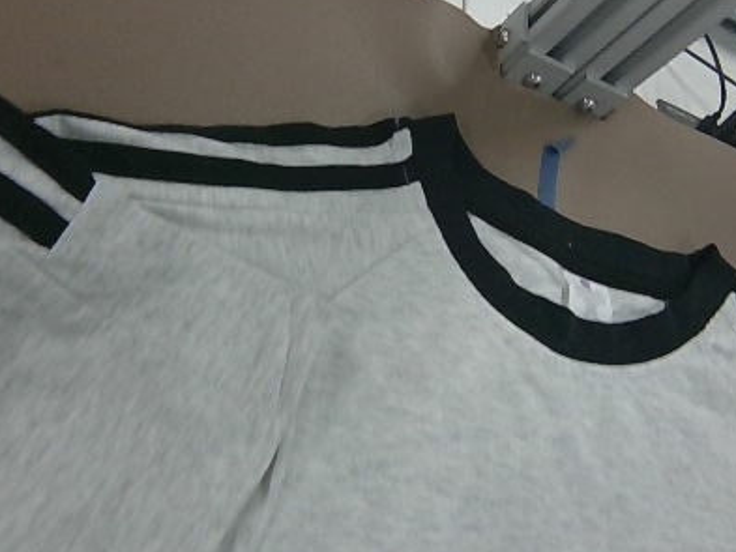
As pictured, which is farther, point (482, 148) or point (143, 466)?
point (482, 148)

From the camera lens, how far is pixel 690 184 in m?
0.452

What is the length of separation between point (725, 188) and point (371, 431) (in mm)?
270

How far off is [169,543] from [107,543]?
17 millimetres

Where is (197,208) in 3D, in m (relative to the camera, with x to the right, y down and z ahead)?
(-0.060, -0.024, 0.314)

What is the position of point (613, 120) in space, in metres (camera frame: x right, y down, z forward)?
(0.126, -0.080, 0.438)

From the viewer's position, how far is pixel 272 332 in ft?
1.013

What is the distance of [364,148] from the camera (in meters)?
0.357

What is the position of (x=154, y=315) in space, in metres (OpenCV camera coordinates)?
(-0.070, 0.013, 0.294)

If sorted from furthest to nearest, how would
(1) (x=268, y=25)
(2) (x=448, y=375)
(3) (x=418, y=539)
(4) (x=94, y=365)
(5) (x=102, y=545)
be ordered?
(1) (x=268, y=25) > (2) (x=448, y=375) > (3) (x=418, y=539) > (4) (x=94, y=365) > (5) (x=102, y=545)

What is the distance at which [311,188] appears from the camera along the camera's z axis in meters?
0.336

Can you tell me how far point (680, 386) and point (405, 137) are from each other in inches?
6.62

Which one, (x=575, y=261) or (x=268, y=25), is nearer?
(x=268, y=25)

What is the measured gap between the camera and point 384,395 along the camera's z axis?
12.55 inches

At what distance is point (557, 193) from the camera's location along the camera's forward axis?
0.403m

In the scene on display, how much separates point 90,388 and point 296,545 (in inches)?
3.18

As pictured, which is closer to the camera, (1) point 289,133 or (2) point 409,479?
(2) point 409,479

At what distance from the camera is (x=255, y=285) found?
1.028 feet

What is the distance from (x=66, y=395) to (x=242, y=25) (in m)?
0.166

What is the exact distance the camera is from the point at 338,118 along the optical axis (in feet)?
1.181

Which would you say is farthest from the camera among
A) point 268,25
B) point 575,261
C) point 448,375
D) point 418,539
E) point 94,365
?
point 575,261

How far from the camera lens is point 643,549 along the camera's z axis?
345 mm

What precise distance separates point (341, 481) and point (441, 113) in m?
0.173
